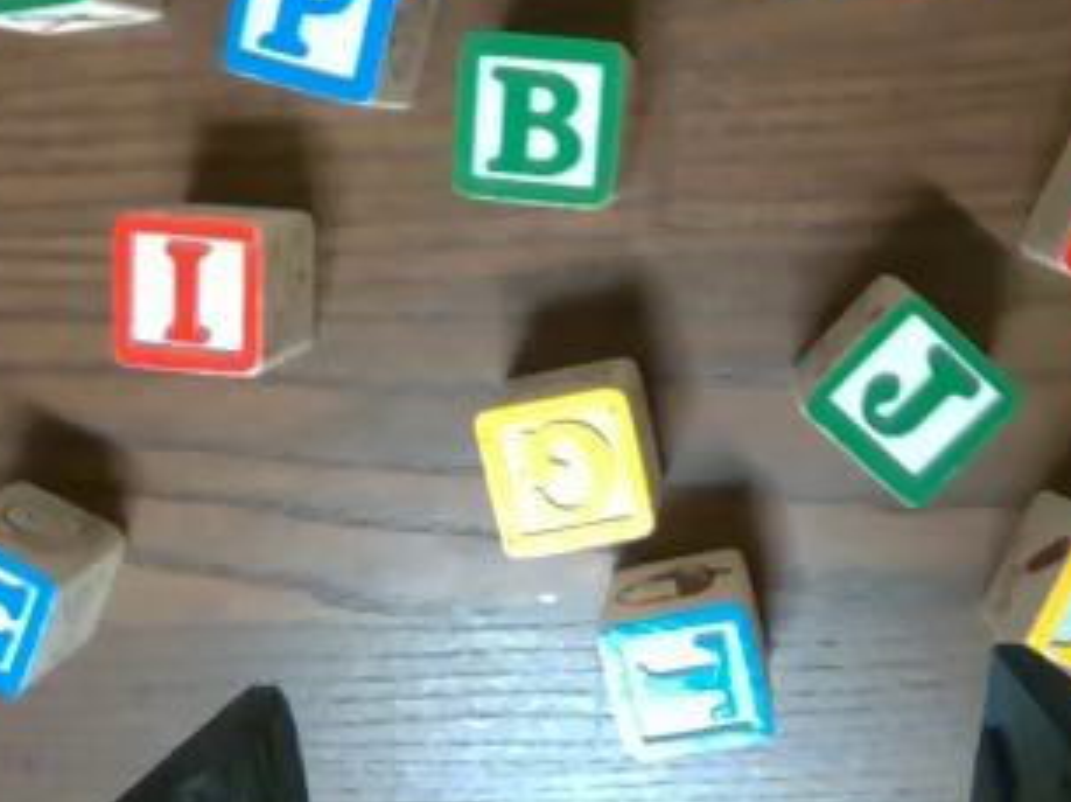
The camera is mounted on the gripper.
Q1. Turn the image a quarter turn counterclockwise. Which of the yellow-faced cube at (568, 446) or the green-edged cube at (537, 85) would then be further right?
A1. the yellow-faced cube

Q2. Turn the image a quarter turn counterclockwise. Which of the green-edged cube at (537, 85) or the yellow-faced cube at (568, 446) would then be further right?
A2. the yellow-faced cube

